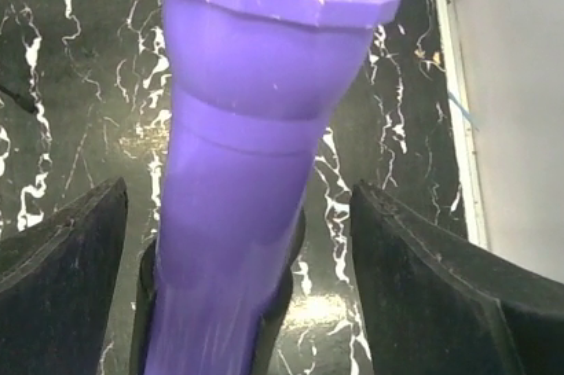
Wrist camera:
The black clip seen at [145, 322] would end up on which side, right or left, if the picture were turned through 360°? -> left
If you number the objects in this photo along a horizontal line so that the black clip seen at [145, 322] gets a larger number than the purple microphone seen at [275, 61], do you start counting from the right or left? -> right
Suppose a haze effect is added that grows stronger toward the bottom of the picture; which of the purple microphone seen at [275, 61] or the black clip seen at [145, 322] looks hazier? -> the black clip
